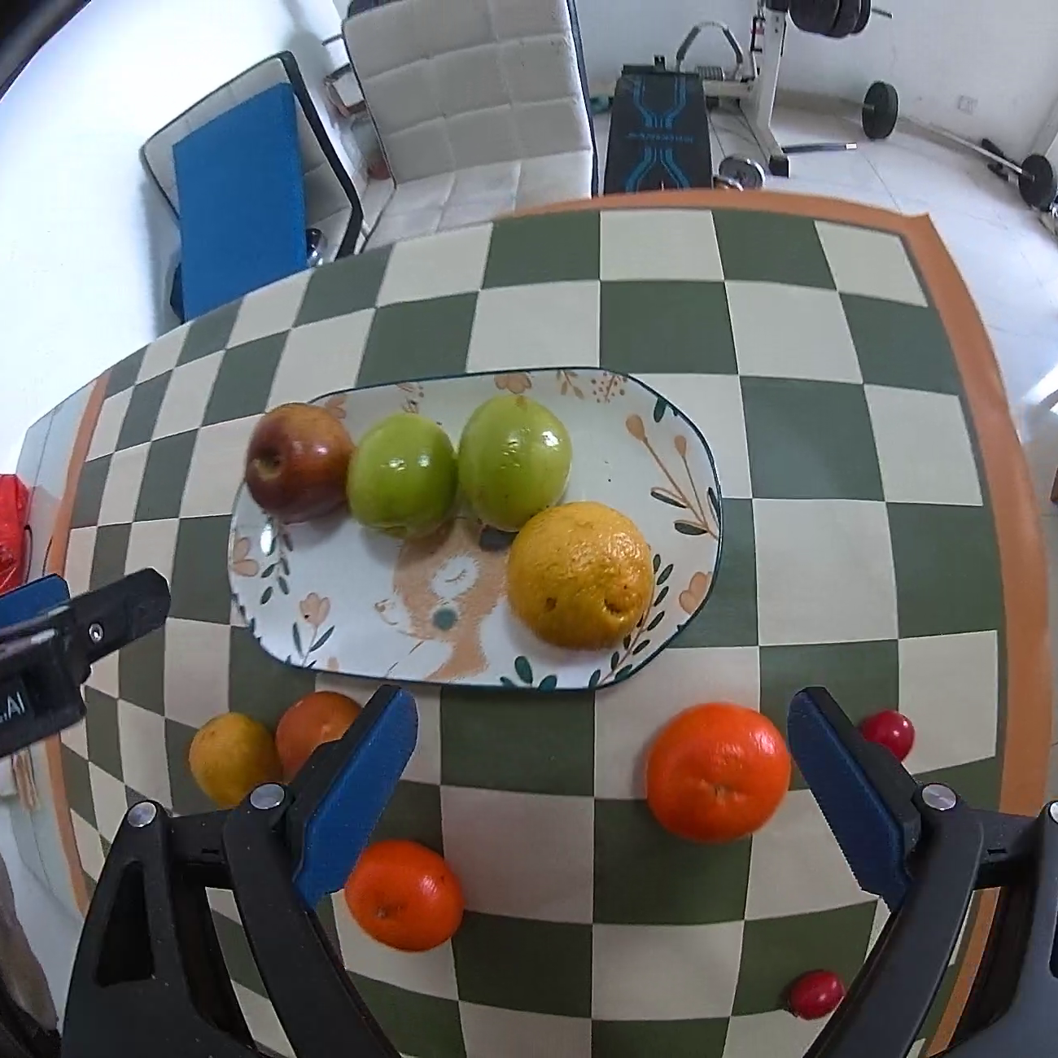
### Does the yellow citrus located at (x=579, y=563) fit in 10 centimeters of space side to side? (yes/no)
yes

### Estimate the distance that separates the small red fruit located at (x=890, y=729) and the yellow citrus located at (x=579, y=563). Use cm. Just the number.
16.6

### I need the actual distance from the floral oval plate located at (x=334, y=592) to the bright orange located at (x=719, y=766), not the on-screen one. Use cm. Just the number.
21.2

